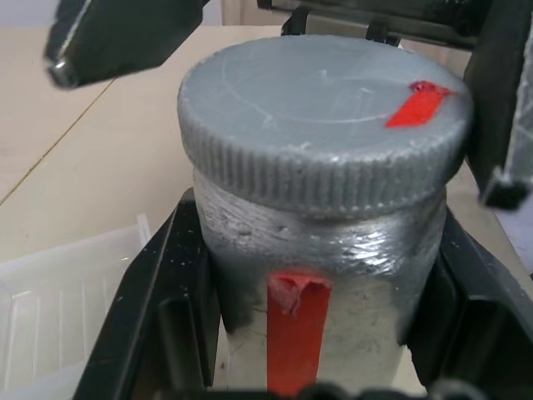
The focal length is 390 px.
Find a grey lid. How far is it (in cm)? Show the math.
Position in the image: (285, 115)
Edges: (179, 115), (466, 135)
Apparent span = sqrt((466 - 179)^2 + (135 - 115)^2) = 288 px
Actual span: about 4.0 cm
Distance from the camera = focal length * actual span / apparent span = 390 * 4.0 / 288 = 5.4 cm
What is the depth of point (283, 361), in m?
0.07
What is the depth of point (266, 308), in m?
0.06
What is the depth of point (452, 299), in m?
0.06
